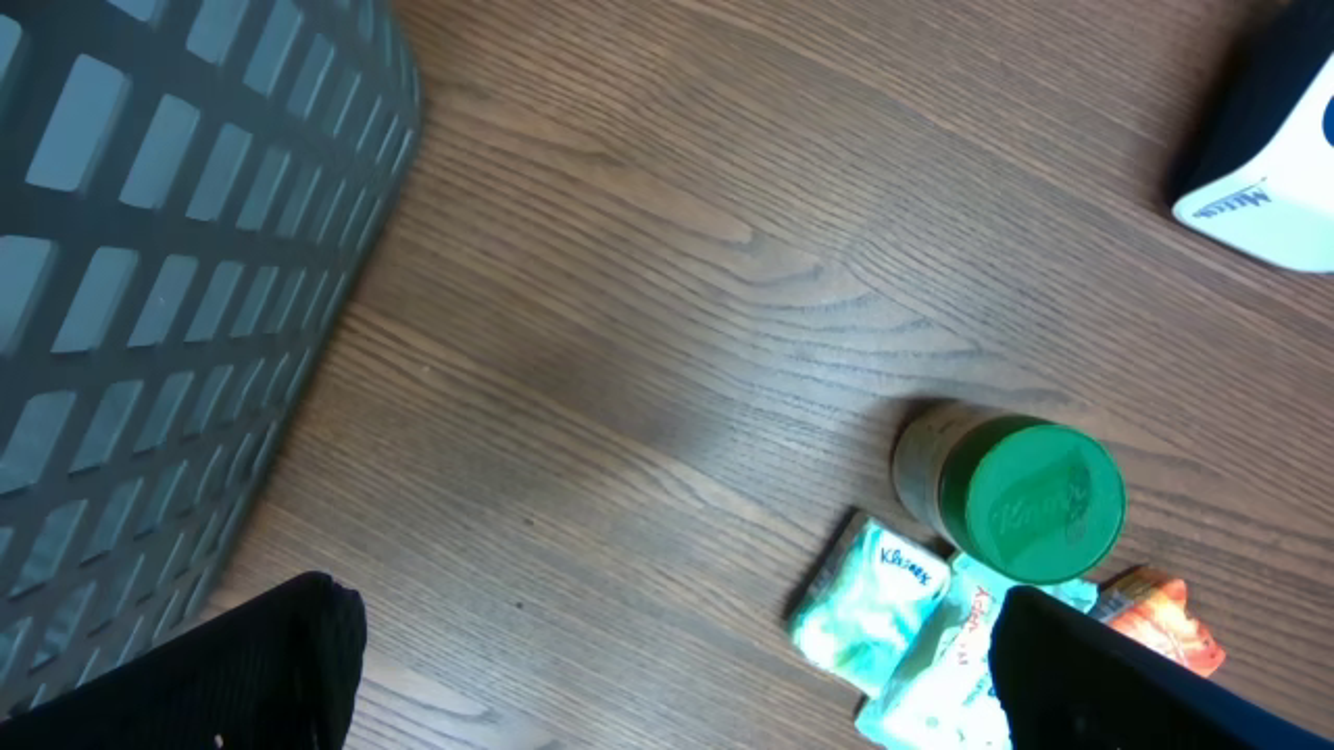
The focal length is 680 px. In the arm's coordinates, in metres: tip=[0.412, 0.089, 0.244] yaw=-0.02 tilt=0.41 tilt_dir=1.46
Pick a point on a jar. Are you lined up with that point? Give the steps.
Jar: pixel (1007, 480)
Going straight down, the gripper lands at: (646, 420)
Gap right in the picture ≈ 0.141 m
Gap up in the picture ≈ -0.012 m
Picture right, in the arm's axes = (cos(yaw), sin(yaw)) = (cos(-0.02), sin(-0.02)) = (1.000, -0.020)
Picture up, in the arm's axes = (-sin(yaw), cos(yaw)) = (0.020, 1.000)
Move = gap right * picture right + gap up * picture up = 0.141 * (1.000, -0.020) + (-0.012) * (0.020, 1.000) = (0.141, -0.015) m
Target = tip + move = (0.412, 0.089) + (0.141, -0.015) = (0.553, 0.074) m
Length of the move = sqrt(0.141^2 + (-0.015)^2) = 0.142 m
Lined up (within 0.02 m)? 0.142 >= 0.02, so no
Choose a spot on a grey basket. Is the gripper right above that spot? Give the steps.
Grey basket: pixel (211, 117)
Going straight down, the gripper lands at: (646, 420)
Gap right in the picture ≈ -0.108 m
Gap up in the picture ≈ 0.092 m
Picture right, in the arm's axes = (cos(yaw), sin(yaw)) = (cos(-0.02), sin(-0.02)) = (1.000, -0.020)
Picture up, in the arm's axes = (-sin(yaw), cos(yaw)) = (0.020, 1.000)
Move = gap right * picture right + gap up * picture up = -0.108 * (1.000, -0.020) + 0.092 * (0.020, 1.000) = (-0.106, 0.094) m
Target = tip + move = (0.412, 0.089) + (-0.106, 0.094) = (0.306, 0.183) m
Length of the move = sqrt((-0.106)^2 + 0.094^2) = 0.142 m
Lined up (within 0.02 m)? 0.142 >= 0.02, so no
